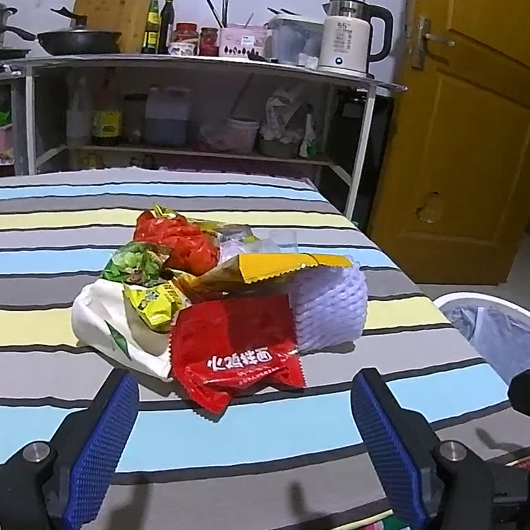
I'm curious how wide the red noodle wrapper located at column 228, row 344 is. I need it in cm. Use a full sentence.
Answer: Side to side, the width of the red noodle wrapper located at column 228, row 344 is about 5.7 centimetres.
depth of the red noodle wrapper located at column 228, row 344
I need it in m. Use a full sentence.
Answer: The camera is separated from the red noodle wrapper located at column 228, row 344 by 0.244 metres.
